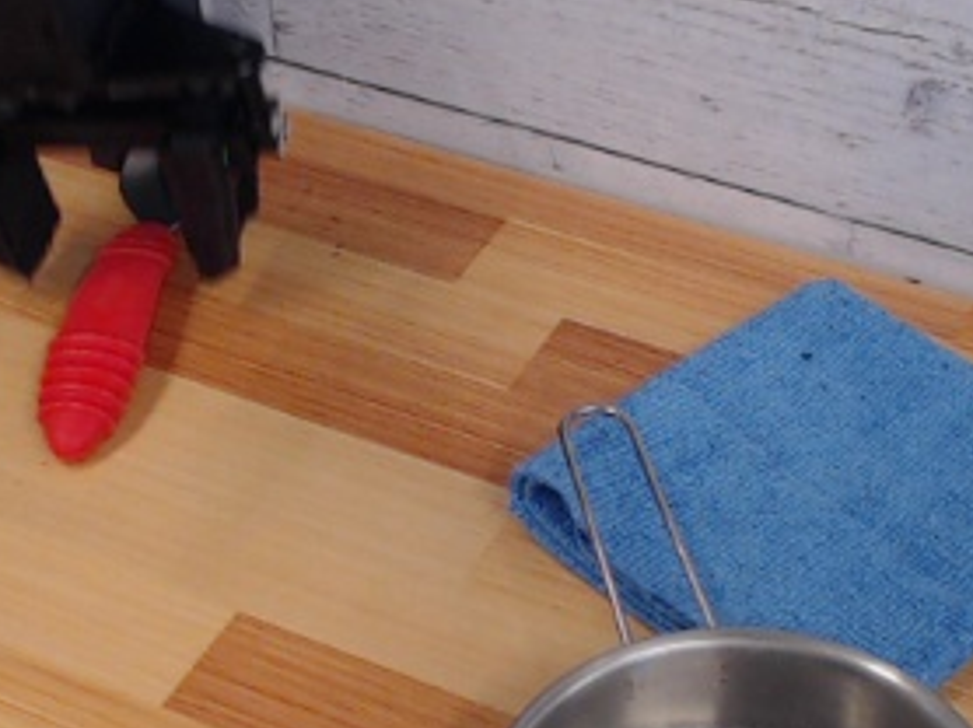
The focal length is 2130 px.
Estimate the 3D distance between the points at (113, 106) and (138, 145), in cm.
1.1
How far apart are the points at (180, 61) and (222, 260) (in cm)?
5.6
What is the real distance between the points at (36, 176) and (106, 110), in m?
0.050
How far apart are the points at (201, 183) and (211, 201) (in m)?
0.006
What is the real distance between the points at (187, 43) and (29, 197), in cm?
7.9
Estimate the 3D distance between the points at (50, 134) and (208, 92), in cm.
4.4
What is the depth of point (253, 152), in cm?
50.3
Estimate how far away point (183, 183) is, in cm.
50.2
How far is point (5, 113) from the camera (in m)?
0.511
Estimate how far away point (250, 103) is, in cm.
49.3
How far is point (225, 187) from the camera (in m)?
0.504
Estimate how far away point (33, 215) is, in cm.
54.8
